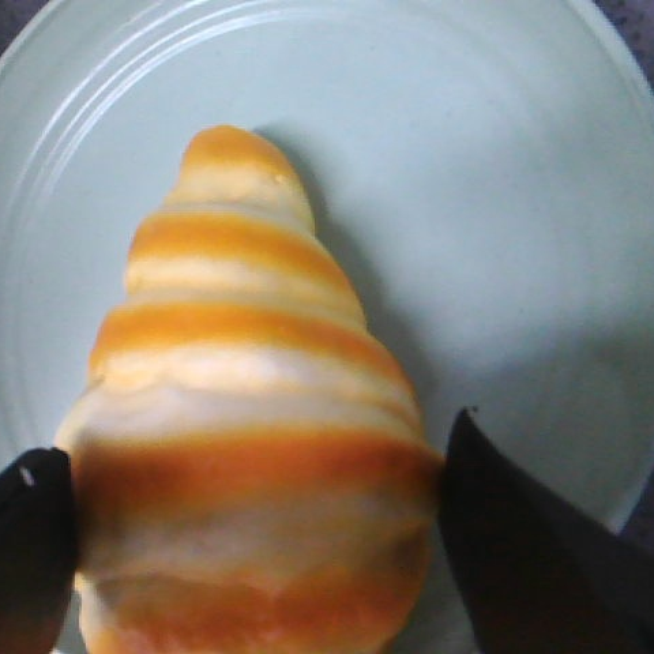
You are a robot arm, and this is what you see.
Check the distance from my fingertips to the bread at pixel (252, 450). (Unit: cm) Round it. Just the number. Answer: 1
